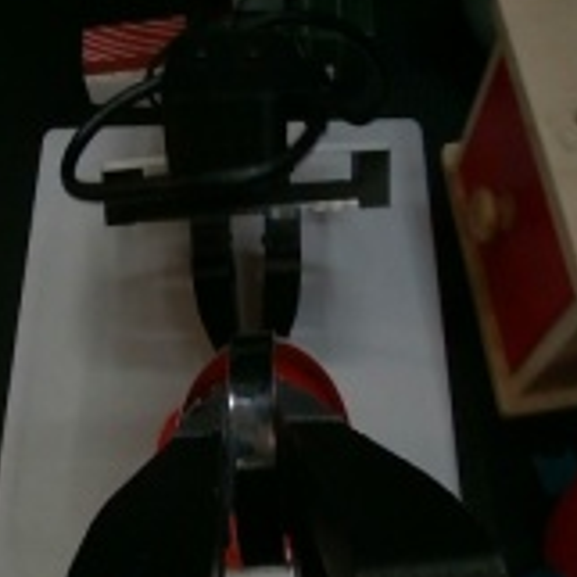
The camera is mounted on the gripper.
How far from the camera would you say pixel 453,256 is?
Answer: I'd say 37.2 centimeters.
Tell me the distance from the viewpoint to pixel 34,324.
Answer: Its depth is about 34.2 centimeters.
Depth estimate for pixel 12,399, please.
Answer: It's roughly 32.3 centimeters from the lens.
In terms of distance to the camera, which is greater: pixel 5,213 or pixel 302,428?
Answer: It's pixel 5,213.
Could you check which is nearer to the camera, pixel 241,94 or pixel 66,331?
Answer: Pixel 241,94 is the nearer one.
If I drew a straight line from pixel 453,256 to pixel 302,428, how long would it be?
Answer: Looks like 28.0 centimeters.
